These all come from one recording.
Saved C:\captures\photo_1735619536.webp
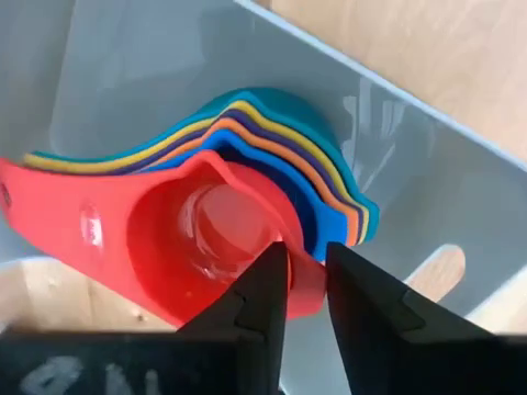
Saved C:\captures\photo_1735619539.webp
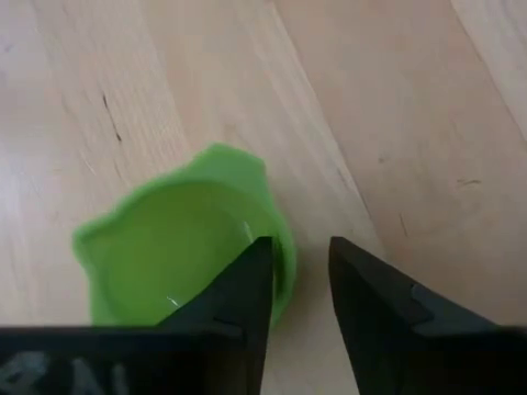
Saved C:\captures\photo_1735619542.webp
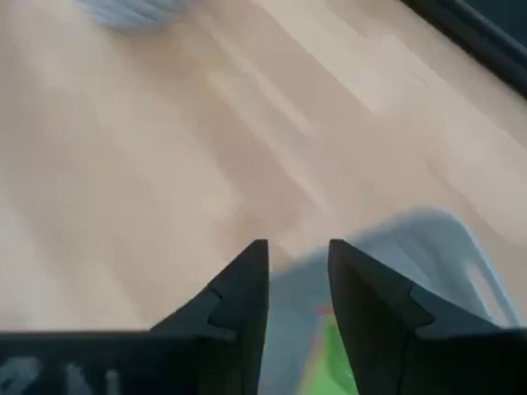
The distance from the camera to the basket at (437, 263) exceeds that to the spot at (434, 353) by 220 mm.
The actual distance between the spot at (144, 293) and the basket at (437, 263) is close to 251 mm.
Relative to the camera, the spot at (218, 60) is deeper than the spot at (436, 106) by 58 mm.
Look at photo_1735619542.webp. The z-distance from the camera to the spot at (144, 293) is 323 mm.
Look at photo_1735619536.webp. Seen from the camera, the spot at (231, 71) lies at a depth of 164 mm.
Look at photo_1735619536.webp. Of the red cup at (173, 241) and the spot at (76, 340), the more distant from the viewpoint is the red cup at (173, 241).
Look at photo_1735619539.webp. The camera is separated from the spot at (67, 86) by 147 mm.
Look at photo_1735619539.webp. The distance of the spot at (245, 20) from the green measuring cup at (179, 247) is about 81 mm.
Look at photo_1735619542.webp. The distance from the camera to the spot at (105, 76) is 387 mm.
